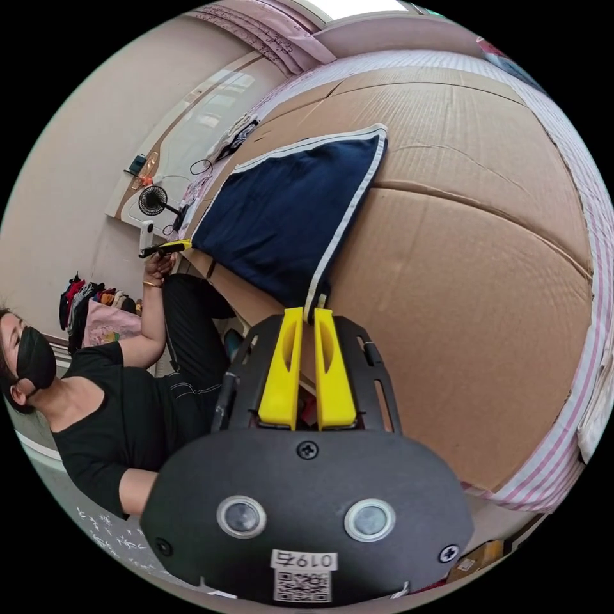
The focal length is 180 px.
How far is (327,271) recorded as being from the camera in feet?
1.31

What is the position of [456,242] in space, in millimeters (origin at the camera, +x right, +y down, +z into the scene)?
(287, -138, 262)

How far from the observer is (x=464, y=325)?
245 mm

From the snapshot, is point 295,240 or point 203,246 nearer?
point 295,240

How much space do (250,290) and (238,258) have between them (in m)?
0.14

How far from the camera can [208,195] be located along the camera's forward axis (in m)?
1.25

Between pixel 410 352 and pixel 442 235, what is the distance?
243 millimetres

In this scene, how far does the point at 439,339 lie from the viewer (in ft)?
0.89

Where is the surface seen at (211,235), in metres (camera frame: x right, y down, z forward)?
(-0.522, -0.418, 0.818)

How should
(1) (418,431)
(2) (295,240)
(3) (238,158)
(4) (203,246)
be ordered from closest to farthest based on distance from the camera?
(1) (418,431)
(2) (295,240)
(4) (203,246)
(3) (238,158)

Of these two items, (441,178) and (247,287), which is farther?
(247,287)

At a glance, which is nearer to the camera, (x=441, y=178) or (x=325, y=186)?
(x=441, y=178)

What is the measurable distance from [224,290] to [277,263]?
366 millimetres

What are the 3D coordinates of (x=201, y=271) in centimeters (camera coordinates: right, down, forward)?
(-62.9, -24.4, 91.4)

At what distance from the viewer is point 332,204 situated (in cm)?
41.5

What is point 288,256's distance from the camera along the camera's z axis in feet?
1.54

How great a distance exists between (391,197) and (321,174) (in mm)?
242

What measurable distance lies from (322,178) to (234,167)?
1.17 m

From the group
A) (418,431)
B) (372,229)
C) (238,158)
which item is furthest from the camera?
(238,158)

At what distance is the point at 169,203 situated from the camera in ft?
5.88

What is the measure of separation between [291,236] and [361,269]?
22.6 centimetres

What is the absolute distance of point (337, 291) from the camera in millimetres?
406

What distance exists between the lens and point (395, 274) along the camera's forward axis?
1.098ft
